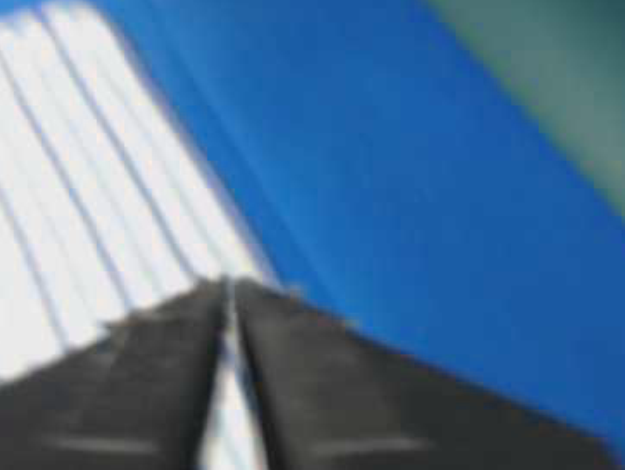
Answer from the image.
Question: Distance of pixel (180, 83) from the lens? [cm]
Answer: 50.2 cm

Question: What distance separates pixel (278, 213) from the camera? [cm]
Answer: 44.6 cm

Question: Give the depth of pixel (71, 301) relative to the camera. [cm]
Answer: 41.0 cm

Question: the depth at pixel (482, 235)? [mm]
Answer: 440 mm

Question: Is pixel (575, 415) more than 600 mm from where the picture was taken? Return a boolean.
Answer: false

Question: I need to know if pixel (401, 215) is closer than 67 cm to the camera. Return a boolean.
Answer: true

